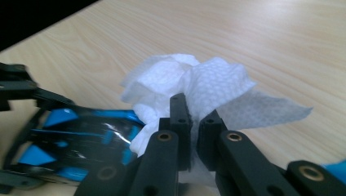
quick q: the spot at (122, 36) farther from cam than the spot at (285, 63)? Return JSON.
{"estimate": true}
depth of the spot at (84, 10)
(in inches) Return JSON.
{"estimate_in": 15.2}
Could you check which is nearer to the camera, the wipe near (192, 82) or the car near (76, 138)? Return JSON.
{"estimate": "wipe"}
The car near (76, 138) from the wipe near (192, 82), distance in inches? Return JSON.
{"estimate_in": 4.1}
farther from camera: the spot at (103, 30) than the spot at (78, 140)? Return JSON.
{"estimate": true}
